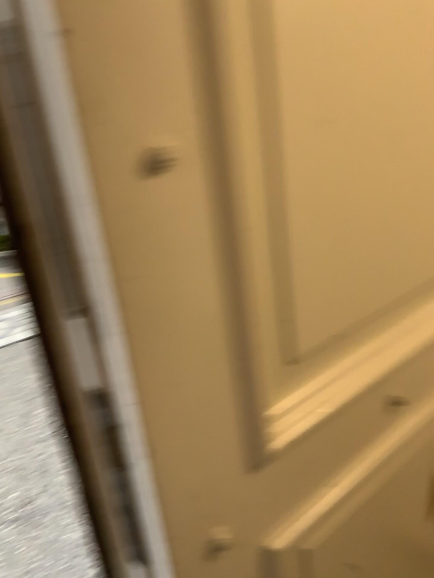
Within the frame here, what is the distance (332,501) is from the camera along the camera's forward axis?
666 mm

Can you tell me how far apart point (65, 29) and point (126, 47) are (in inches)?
1.8

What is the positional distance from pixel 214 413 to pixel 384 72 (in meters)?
0.42

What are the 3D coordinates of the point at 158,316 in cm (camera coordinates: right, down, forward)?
(-5, 3, 43)

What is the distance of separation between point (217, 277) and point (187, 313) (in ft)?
0.15

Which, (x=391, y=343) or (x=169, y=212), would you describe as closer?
(x=169, y=212)

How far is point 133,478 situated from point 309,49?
0.52 metres

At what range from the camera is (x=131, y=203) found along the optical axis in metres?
0.39

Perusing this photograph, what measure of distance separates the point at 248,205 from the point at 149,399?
0.21m

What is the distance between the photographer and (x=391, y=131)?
536mm

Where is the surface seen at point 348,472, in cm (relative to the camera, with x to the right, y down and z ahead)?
(18, 26, 65)

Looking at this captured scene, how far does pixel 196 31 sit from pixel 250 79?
0.07 meters

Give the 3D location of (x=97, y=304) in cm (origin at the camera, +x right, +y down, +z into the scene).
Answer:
(-11, 2, 43)

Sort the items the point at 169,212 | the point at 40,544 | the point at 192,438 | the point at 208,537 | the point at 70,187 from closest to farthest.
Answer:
the point at 70,187 → the point at 169,212 → the point at 192,438 → the point at 208,537 → the point at 40,544

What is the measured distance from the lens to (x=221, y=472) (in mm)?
510

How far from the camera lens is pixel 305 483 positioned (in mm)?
672

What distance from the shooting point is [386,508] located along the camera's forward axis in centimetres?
78

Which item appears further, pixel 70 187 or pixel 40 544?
pixel 40 544

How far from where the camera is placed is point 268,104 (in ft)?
1.63

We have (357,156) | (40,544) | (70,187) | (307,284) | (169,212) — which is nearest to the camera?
(70,187)

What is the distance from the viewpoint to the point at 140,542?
1.74 feet

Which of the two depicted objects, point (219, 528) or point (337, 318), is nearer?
point (219, 528)

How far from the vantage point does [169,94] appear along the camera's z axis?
389mm
